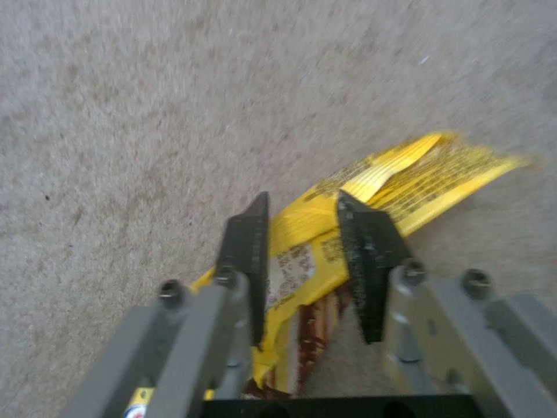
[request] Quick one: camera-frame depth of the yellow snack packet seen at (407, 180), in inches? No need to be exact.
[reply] 6 inches.
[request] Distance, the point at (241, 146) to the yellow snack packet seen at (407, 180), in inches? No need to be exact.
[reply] 4 inches.
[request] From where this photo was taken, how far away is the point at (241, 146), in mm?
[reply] 189 millimeters.
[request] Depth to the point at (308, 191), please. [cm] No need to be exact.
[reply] 15 centimeters.
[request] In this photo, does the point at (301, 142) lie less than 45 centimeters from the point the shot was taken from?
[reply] Yes.
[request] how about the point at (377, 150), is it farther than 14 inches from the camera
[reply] No.
